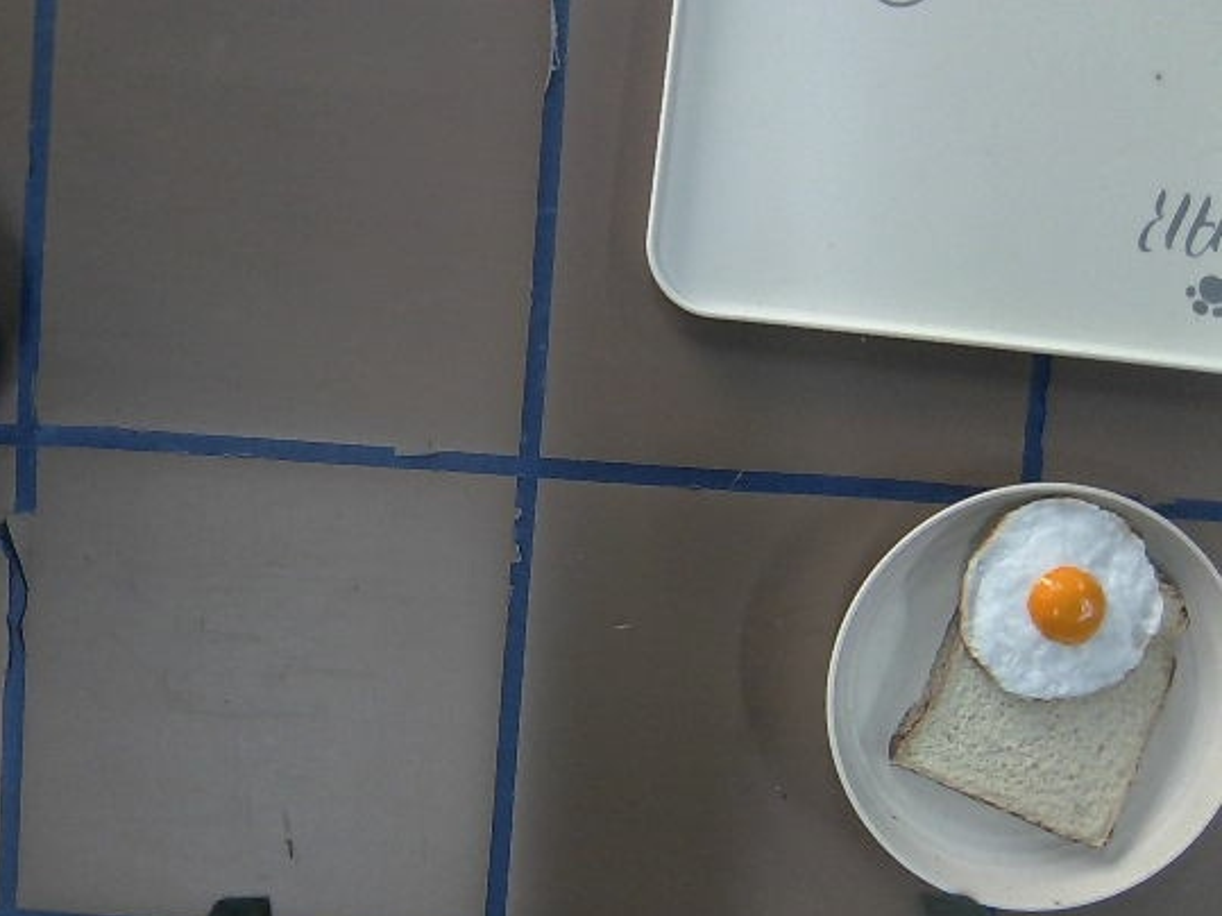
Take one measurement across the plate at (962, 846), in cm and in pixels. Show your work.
Physical size ≈ 19.8 cm
Edges: (1024, 486), (1024, 908)
Apparent size = 908 - 486 = 422 px
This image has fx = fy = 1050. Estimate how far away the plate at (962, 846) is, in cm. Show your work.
Depth = focal length * physical size / apparent size = 1050 * 19.8 / 422 = 49.3 cm
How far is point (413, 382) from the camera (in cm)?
50.2
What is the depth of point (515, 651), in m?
0.510
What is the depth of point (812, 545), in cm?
50.5
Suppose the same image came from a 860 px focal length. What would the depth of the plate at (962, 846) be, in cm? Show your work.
Depth = focal length * physical size / apparent size = 860 * 19.8 / 422 = 40.4 cm
